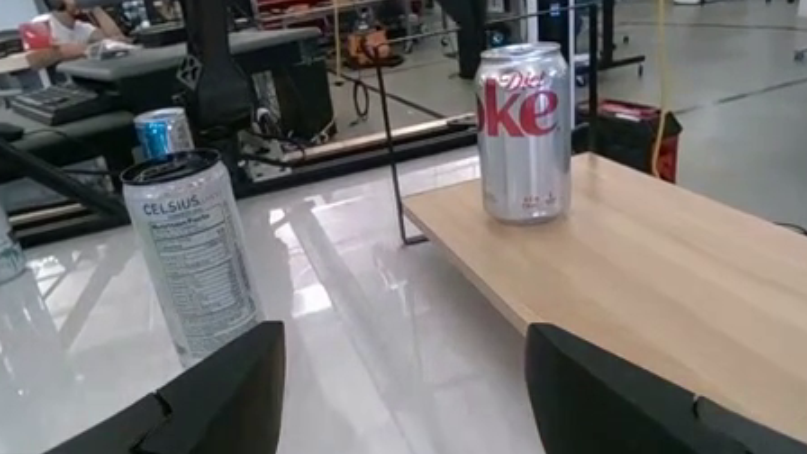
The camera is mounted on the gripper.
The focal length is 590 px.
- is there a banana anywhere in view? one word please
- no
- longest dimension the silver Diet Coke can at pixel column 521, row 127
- 12.8 centimeters.
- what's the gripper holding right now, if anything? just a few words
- nothing, it's empty
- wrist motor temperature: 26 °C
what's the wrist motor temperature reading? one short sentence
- the wrist motor temperature is 26 °C.
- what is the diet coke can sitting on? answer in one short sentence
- the diet coke can is on a light wooden board.
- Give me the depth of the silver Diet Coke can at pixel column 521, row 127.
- 41.5 centimeters.
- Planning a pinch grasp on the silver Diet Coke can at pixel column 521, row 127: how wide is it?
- 6.5 centimeters.
